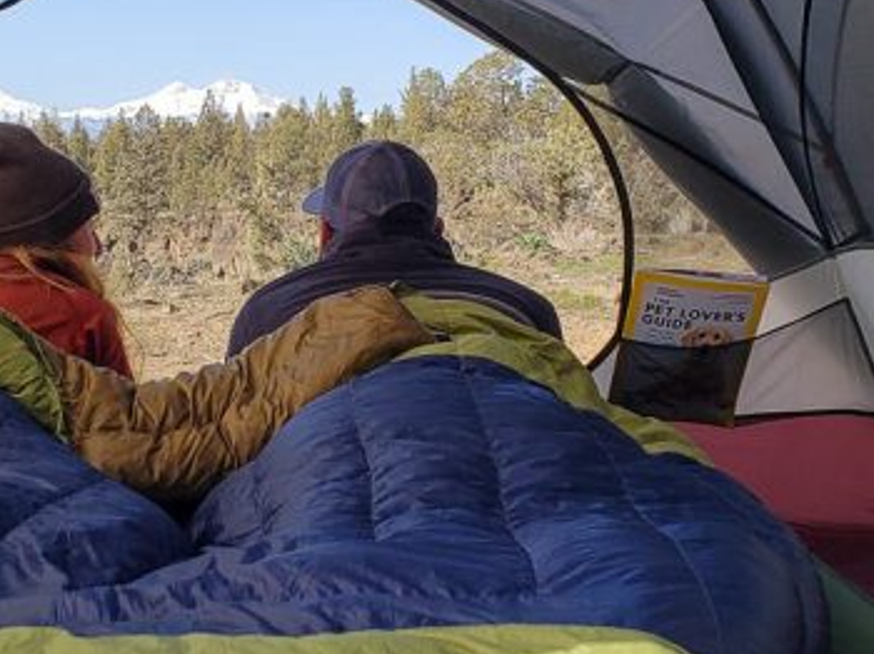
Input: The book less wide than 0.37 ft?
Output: No
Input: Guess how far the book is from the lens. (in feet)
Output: That's 9.2 ft.
